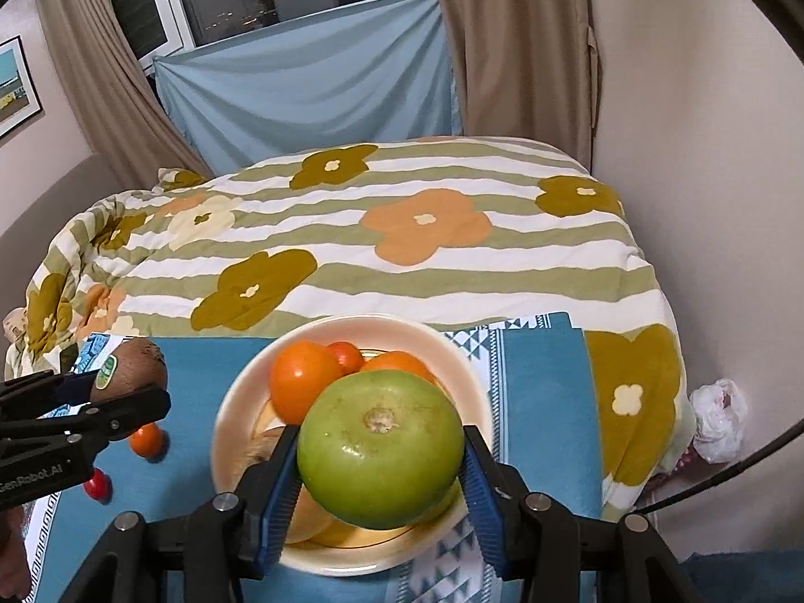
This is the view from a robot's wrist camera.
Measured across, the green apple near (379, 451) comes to 4.8 cm.
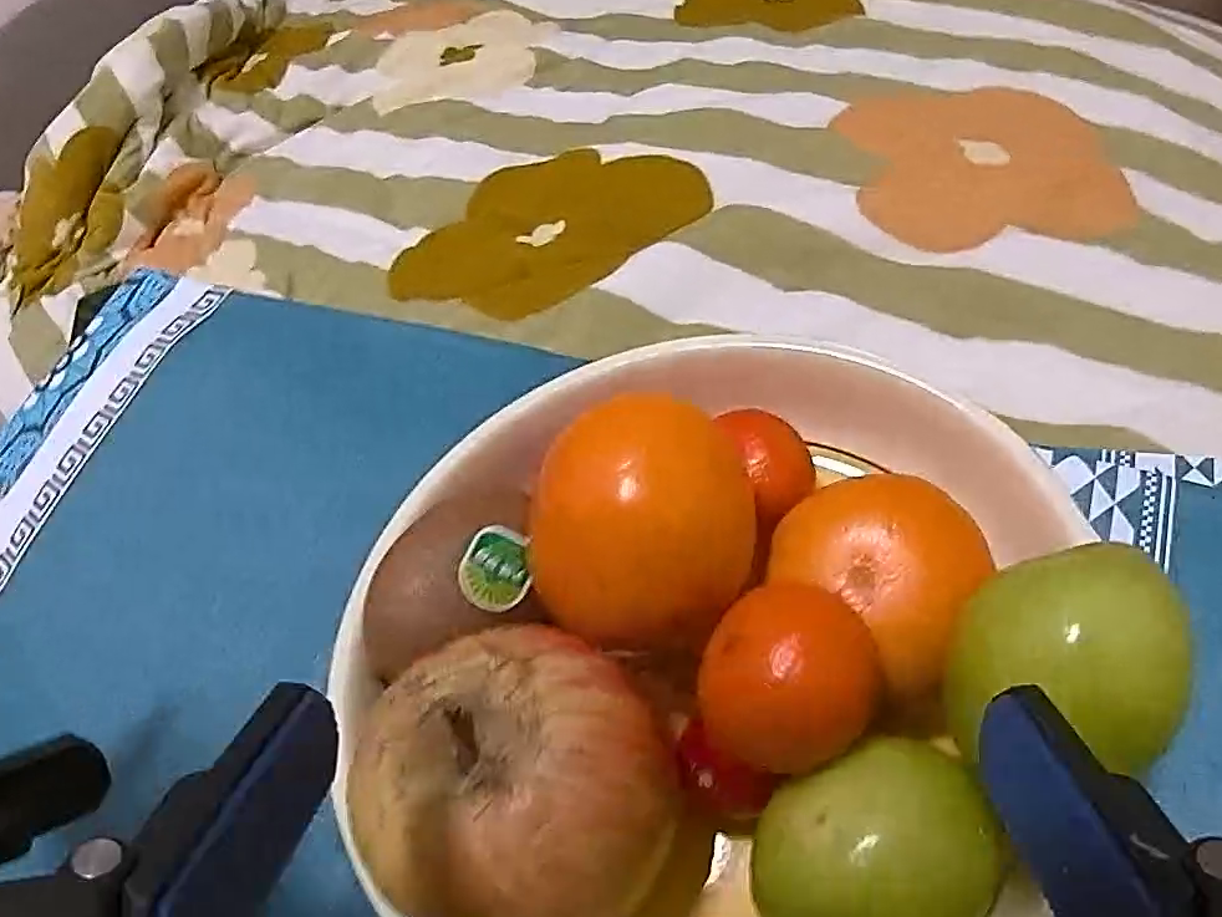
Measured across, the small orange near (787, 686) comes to 3.3 cm.
